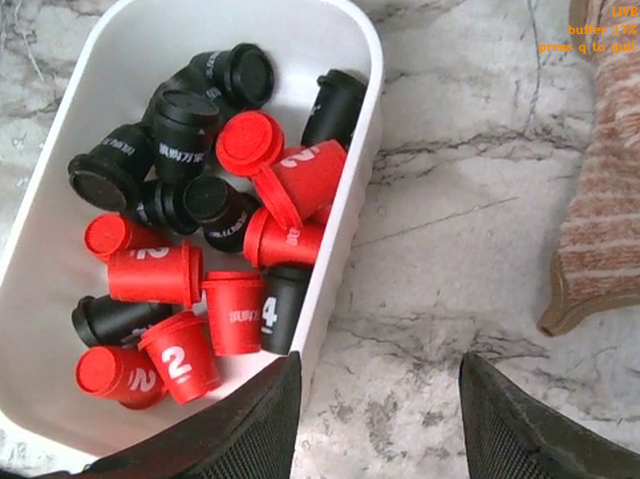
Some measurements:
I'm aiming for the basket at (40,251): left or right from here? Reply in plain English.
Left!
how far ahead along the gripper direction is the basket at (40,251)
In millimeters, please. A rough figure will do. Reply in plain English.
110 millimetres along the approach axis.
